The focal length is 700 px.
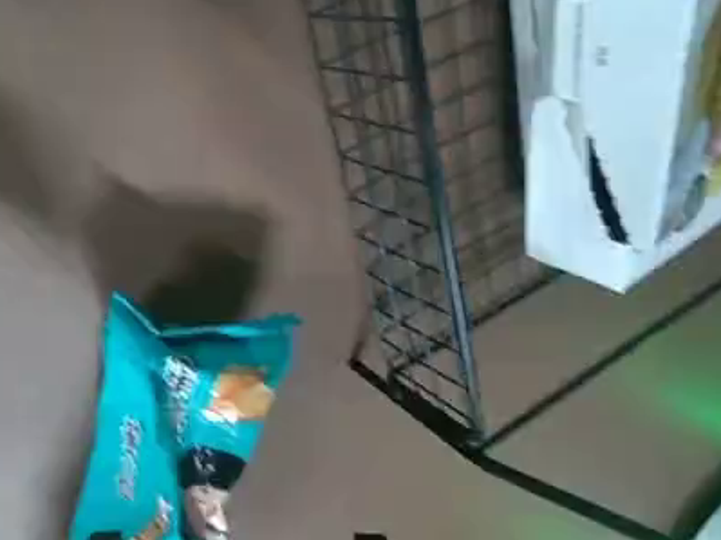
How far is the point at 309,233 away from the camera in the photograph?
0.732 ft

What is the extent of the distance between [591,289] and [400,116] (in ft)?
0.44

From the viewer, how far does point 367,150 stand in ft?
0.73

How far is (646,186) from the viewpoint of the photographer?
210mm

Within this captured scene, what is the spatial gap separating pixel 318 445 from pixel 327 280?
0.07 meters

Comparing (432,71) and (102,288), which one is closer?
(102,288)

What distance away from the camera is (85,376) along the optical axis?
0.642 ft

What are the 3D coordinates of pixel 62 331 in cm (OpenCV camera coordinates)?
(-8.3, 1.7, 18.7)

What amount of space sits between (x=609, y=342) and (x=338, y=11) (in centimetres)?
21.0

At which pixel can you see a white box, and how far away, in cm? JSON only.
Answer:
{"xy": [658, 60], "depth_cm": 19.1}

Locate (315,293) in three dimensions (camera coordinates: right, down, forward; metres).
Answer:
(-0.015, 0.008, 0.232)

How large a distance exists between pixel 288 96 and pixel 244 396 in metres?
0.09

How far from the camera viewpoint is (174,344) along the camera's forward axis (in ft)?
0.58

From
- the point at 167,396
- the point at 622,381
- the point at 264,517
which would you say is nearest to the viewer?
the point at 167,396

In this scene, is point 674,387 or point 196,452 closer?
point 196,452

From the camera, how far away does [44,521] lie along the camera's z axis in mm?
203

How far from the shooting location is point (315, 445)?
0.840 ft

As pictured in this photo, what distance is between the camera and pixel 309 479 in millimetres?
260
